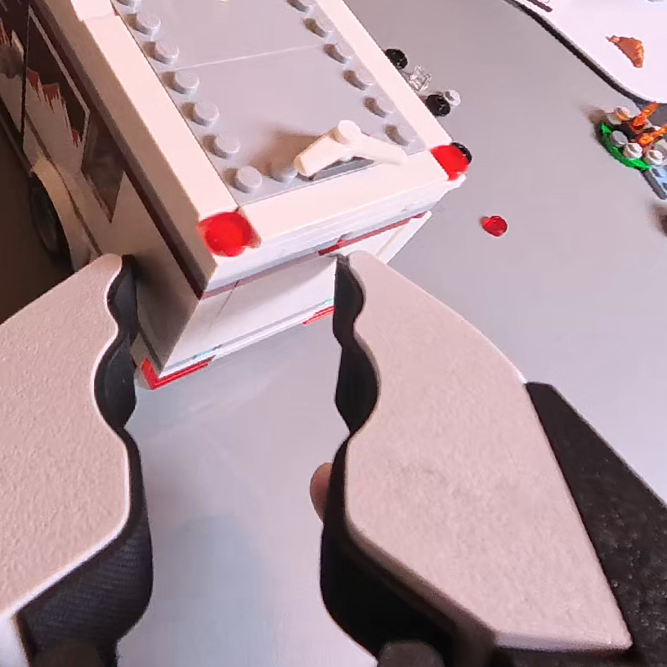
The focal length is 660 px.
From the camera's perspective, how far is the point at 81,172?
14.0cm

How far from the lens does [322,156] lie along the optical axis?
118mm

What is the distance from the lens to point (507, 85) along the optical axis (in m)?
0.307

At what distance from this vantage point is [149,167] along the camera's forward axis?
0.113 metres

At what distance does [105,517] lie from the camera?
7.1 cm

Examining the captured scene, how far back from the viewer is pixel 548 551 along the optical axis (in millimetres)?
75
